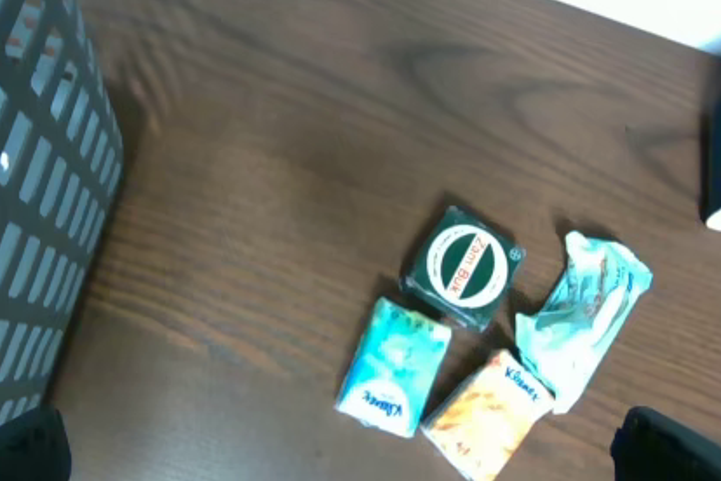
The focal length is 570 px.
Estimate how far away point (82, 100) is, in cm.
25.7
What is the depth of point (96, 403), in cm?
36.0
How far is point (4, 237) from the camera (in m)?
0.211
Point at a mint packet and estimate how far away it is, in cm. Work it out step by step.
Position in the image: (404, 342)
Opposite edges: (372, 425), (417, 312)
Size in pixels = √((417 − 372)² + (425 − 312)²) = 122 px
Physical size ≈ 7.6 cm
Distance from the camera = focal length × physical size ÷ size in pixels = 570 × 7.6 ÷ 122 = 35.5 cm
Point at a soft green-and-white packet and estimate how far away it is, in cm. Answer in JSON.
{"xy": [563, 337], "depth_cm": 36.3}
